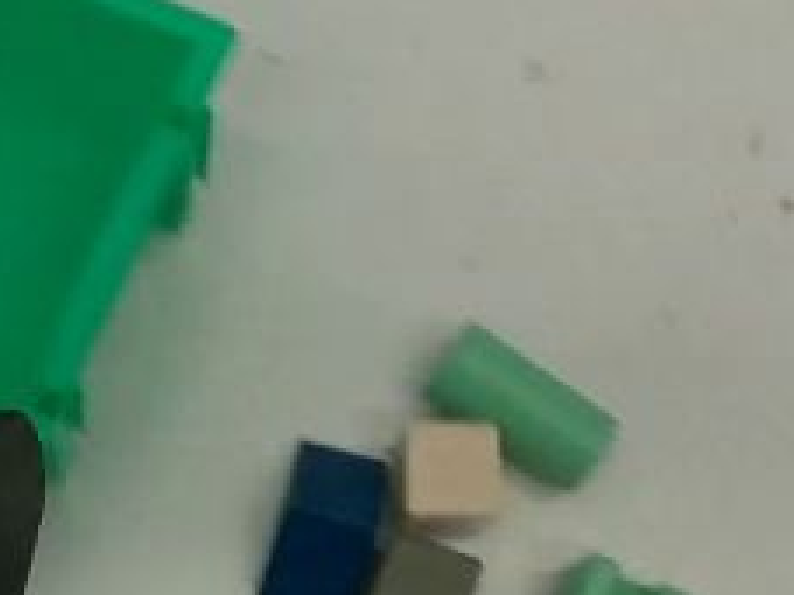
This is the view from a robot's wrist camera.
For the dark blue block at x=320, y=533 versus the pale green rounded block at x=526, y=411 in the camera frame, the vertical direction is down.
For the pale green rounded block at x=526, y=411 to get to the dark blue block at x=320, y=533, it must be dragged across the image to the left.
the on-screen vertical direction for getting the grey cube at x=414, y=589 to the beige cube at x=452, y=467 is up
Horizontal move in the image needed to bring the beige cube at x=452, y=467 to the dark blue block at x=320, y=533: left.
